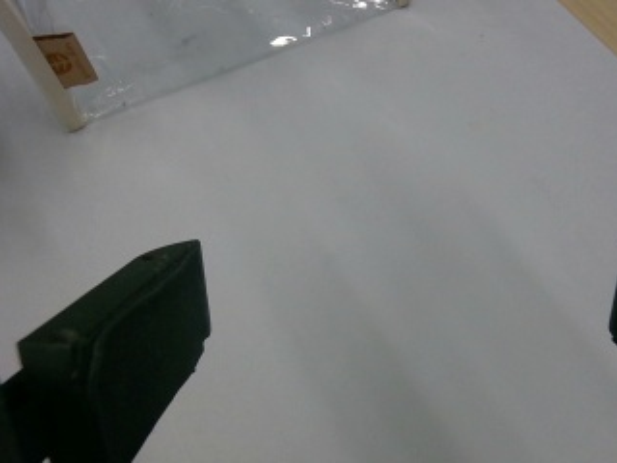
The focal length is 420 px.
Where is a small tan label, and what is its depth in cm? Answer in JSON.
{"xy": [60, 45], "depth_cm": 20.8}
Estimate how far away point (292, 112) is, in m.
0.270
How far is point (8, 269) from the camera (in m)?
0.212
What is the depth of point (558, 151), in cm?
27.8
